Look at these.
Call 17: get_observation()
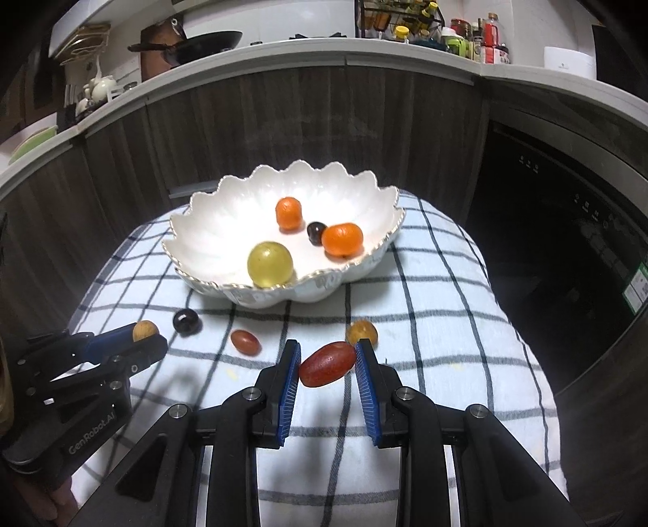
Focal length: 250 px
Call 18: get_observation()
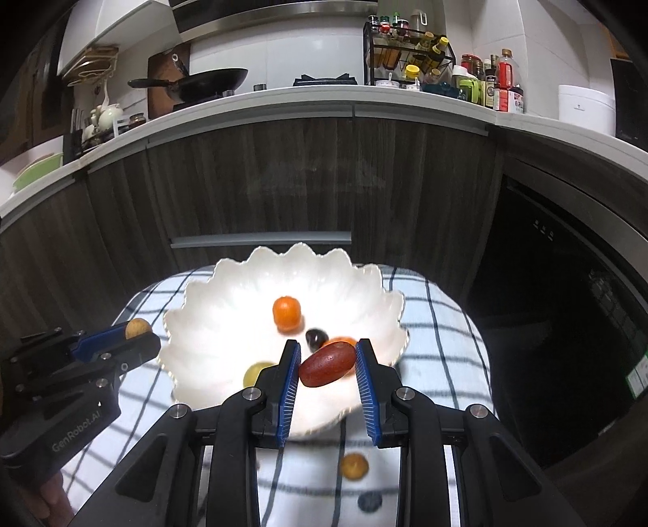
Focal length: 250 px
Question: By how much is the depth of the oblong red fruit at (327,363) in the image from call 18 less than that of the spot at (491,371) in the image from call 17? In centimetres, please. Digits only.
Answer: 6.1

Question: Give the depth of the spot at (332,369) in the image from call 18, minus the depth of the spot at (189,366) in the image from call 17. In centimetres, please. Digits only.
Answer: -8.4

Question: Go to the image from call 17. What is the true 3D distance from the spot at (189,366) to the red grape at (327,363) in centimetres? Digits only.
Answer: 15.9

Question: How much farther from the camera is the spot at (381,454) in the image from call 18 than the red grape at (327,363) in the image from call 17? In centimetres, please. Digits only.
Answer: 8.3

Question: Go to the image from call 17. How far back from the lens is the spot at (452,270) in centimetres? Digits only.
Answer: 27.1

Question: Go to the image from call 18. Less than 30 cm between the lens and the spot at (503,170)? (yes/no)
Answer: no

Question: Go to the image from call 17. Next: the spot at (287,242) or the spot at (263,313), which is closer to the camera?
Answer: spot at (263,313)

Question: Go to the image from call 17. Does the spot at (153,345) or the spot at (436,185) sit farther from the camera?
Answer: spot at (436,185)

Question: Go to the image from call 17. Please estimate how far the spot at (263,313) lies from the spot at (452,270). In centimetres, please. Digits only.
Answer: 21.9

